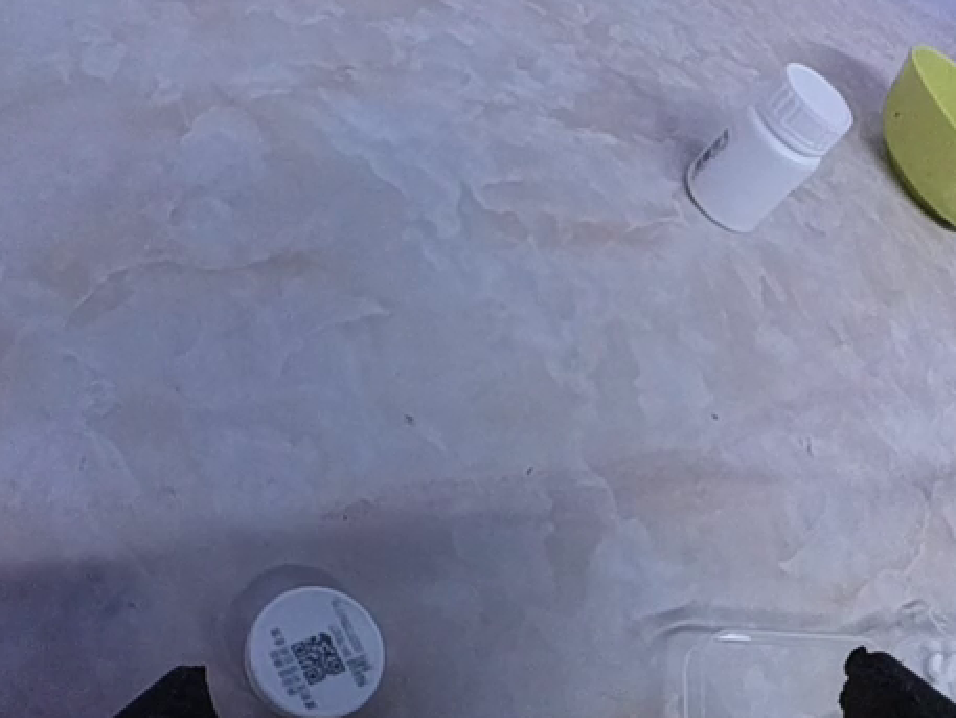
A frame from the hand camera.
Seen by the camera, which item is not farther right, the round white bottle cap at pixel x=316, y=645 or the small white bottle at pixel x=785, y=132?
Answer: The round white bottle cap.
From the camera's spot, on which side of the round white bottle cap at pixel x=316, y=645 should I tell someone to look for the small white bottle at pixel x=785, y=132, left or right?
Answer: Right.
Starting at the camera, which would the arm touch after the longer straight move, the round white bottle cap at pixel x=316, y=645 or the small white bottle at pixel x=785, y=132?
Answer: The small white bottle.
Pulled directly away from the camera, would the small white bottle at pixel x=785, y=132 lead the way ahead of the round white bottle cap at pixel x=316, y=645?
Answer: Yes.
